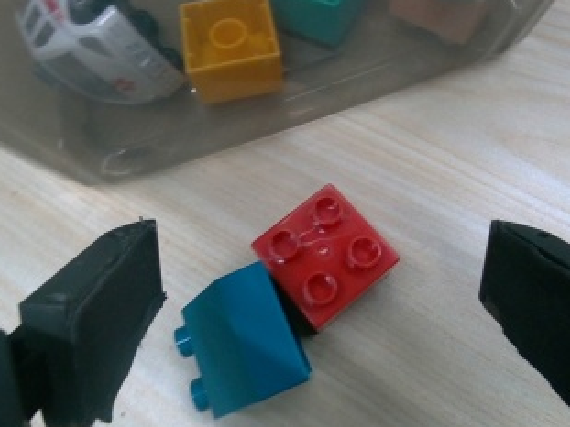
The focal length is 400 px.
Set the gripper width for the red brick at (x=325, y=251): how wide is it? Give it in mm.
Maybe 32 millimetres.
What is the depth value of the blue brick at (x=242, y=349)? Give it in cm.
Approximately 9.7 centimetres.
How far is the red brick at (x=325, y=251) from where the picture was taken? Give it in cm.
About 11.6 centimetres from the camera.
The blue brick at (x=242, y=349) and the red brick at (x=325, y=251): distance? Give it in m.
Roughly 0.036 metres in a straight line.
